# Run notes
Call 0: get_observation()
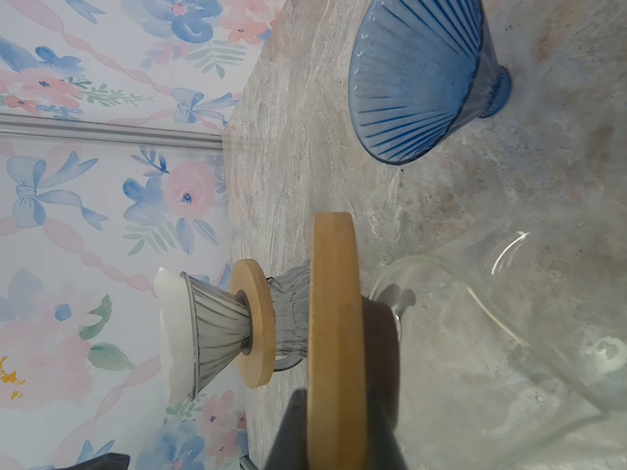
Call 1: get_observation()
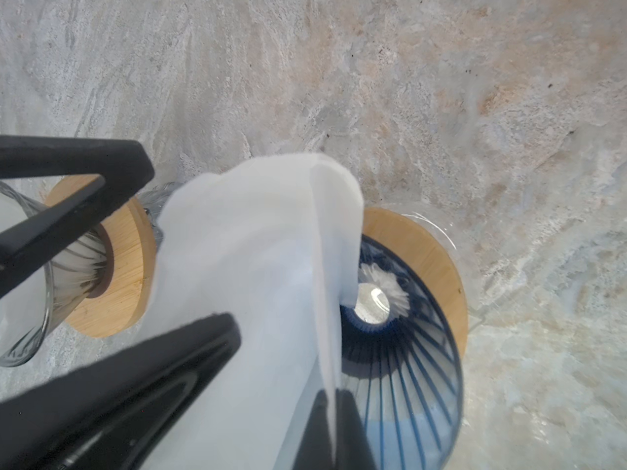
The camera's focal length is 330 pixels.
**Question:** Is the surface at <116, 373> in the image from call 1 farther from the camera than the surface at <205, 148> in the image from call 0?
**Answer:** No.

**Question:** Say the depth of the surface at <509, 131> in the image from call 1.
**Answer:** 23.1 cm.

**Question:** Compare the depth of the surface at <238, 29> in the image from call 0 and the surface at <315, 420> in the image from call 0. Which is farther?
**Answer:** The surface at <238, 29> in the image from call 0.

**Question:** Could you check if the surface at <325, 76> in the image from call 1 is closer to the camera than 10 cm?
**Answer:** No.

